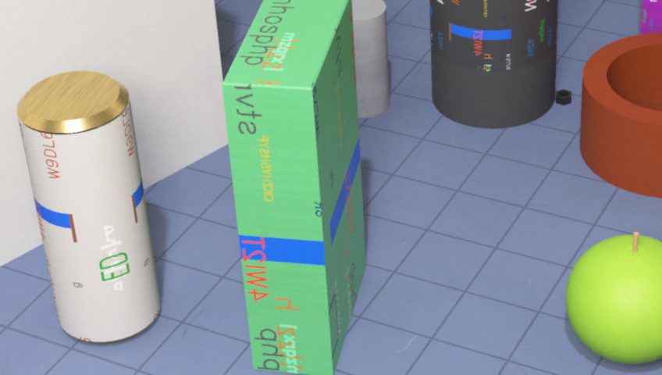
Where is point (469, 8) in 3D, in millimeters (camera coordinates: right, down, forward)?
(79, -103, 896)

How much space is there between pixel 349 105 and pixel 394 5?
1.086ft

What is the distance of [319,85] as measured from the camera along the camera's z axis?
0.684 m

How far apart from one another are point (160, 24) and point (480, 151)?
0.202m

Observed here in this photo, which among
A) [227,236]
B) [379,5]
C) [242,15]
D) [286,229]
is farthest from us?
[242,15]

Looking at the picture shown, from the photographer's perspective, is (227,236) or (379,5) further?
(379,5)

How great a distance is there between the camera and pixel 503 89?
92.2 centimetres

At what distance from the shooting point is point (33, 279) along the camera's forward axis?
0.841m

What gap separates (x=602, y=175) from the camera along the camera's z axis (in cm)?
88.7

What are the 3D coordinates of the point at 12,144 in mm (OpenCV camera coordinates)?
(-168, -22, 826)

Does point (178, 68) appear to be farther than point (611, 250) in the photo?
Yes

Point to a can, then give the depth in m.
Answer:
(90, 205), 0.740 m

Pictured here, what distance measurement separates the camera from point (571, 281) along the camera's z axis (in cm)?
74.8

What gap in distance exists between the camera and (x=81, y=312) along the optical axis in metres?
0.778

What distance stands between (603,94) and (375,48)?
142 millimetres

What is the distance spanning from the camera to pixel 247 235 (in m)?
0.722

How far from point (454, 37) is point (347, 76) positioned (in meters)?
0.184

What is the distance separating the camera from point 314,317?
74.3cm
